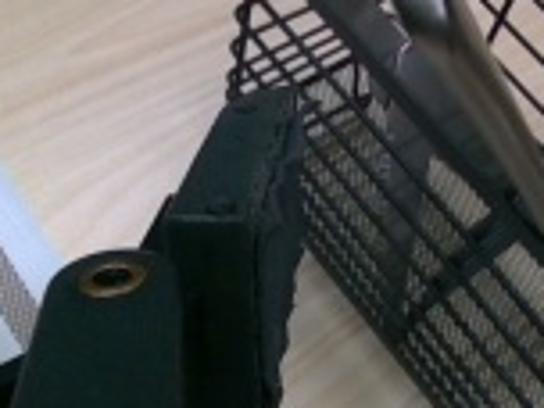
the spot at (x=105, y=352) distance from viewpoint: 64 millimeters
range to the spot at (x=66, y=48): 334 millimeters
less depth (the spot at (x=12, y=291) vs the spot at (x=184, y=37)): the spot at (x=12, y=291)
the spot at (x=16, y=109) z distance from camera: 318 millimeters
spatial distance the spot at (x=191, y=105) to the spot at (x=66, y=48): 58 millimeters
